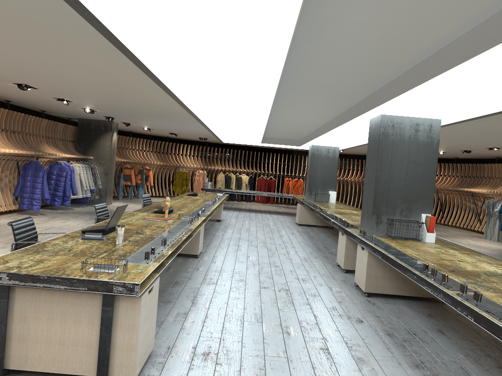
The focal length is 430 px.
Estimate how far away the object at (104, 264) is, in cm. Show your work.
Edge pixels: (81, 265), (127, 265)
Physical size ≈ 33.1 cm
Apparent size = 127 - 81 = 46 px
Depth = focal length * physical size / apparent size = 430 * 33.1 / 46 = 309.4 cm
